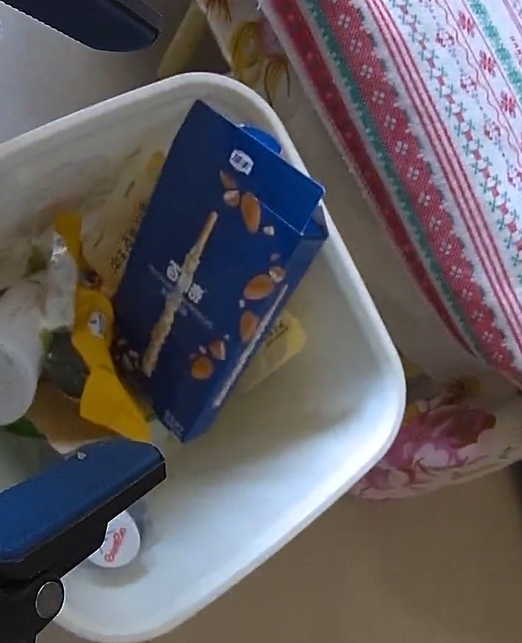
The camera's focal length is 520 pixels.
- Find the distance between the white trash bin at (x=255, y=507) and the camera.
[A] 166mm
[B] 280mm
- B
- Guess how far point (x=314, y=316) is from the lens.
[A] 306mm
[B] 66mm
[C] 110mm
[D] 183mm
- A
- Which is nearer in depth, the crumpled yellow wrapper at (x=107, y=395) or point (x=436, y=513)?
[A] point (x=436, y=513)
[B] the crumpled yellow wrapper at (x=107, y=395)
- B
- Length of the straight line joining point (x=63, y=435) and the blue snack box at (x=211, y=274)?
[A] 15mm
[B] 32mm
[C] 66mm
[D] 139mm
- D
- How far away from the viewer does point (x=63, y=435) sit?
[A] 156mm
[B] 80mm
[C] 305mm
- C
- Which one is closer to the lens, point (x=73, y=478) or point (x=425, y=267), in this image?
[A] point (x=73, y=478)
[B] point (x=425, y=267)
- A
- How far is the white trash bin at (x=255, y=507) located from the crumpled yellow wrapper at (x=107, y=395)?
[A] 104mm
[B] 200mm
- A
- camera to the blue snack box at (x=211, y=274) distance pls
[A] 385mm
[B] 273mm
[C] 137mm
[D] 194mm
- B
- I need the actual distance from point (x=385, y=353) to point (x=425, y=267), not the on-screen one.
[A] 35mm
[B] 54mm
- B
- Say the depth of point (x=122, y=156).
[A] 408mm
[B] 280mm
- B
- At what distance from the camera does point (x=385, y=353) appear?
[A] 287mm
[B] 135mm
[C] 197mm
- A
